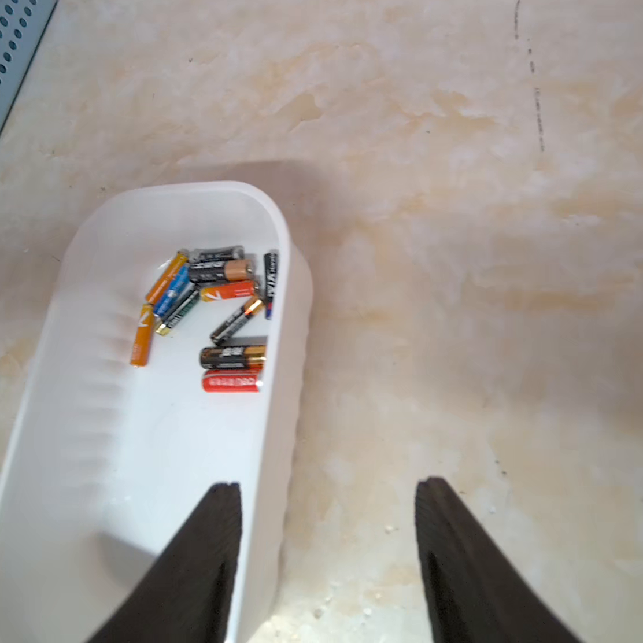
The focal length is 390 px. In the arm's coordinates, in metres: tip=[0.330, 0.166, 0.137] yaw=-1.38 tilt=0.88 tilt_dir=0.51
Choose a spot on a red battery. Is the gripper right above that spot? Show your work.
Red battery: at (221, 381)
Where the gripper would land: (409, 479)
Error right in the picture ~ -0.115 m
Error up in the picture ~ 0.051 m
Picture right, in the arm's axes = (cos(yaw), sin(yaw)) = (cos(-1.38), sin(-1.38)) = (0.190, -0.982)
Picture up, in the arm's axes = (-sin(yaw), cos(yaw)) = (0.982, 0.190)
Move = error right * picture right + error up * picture up = -0.115 * (0.190, -0.982) + 0.051 * (0.982, 0.190) = (0.028, 0.123) m
New position = tip + move = (0.330, 0.166) + (0.028, 0.123) = (0.358, 0.289) m
Distance to move = sqrt(0.028**2 + 0.123**2) = 0.126 m
Lined up (within 0.02 m)? 0.126 >= 0.02, so no
